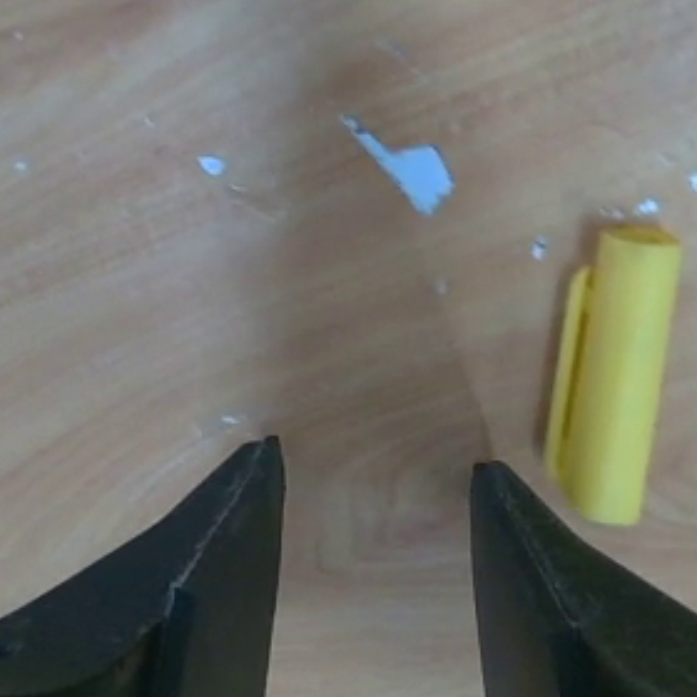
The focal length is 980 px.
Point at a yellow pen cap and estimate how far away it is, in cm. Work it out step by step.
Pixel: (623, 294)
Endpoints: (587, 516), (633, 225)
Size in pixels = √((633 − 587)² + (516 − 225)²) = 295 px
Actual size ≈ 4.2 cm
Distance = focal length × actual size / size in pixels = 980 × 4.2 / 295 = 14.0 cm
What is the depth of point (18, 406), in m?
0.156
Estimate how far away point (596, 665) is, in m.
0.071
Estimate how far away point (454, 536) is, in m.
0.156
